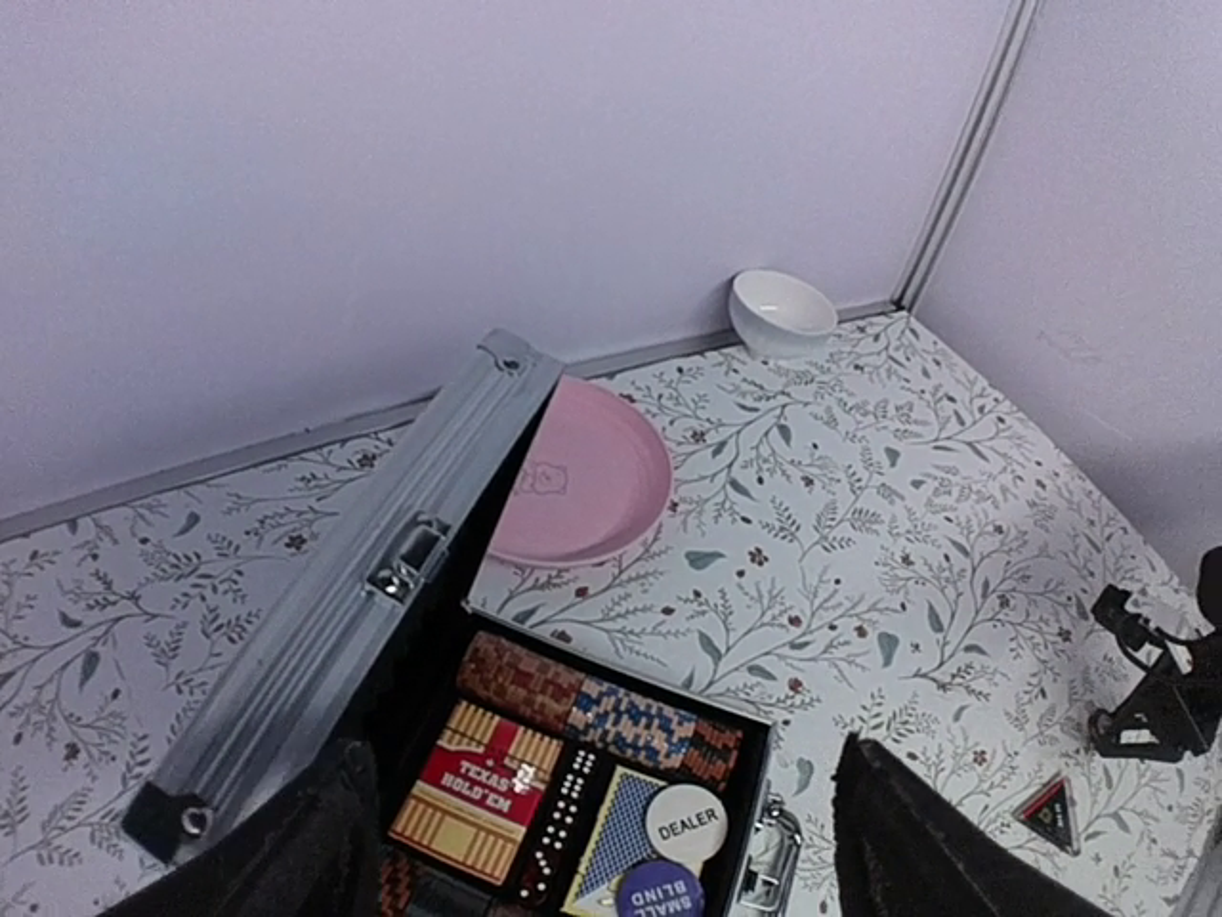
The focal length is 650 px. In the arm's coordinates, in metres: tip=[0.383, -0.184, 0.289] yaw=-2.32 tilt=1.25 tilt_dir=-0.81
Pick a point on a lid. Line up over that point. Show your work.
Lid: pixel (384, 564)
Spot straight below the gripper: (513, 915)
Gap right in the picture ~ -0.051 m
Gap up in the picture ~ 0.065 m
Picture right, in the arm's axes = (cos(yaw), sin(yaw)) = (cos(-2.32), sin(-2.32)) = (-0.681, -0.732)
Picture up, in the arm's axes = (-sin(yaw), cos(yaw)) = (0.732, -0.681)
Move = gap right * picture right + gap up * picture up = -0.051 * (-0.681, -0.732) + 0.065 * (0.732, -0.681) = (0.082, -0.007) m
New position = tip + move = (0.383, -0.184) + (0.082, -0.007) = (0.465, -0.191) m
Distance to move = sqrt(0.082**2 + (-0.007)**2) = 0.082 m
Lined up to begin with (within 0.02 m)? 0.082 >= 0.02, so no
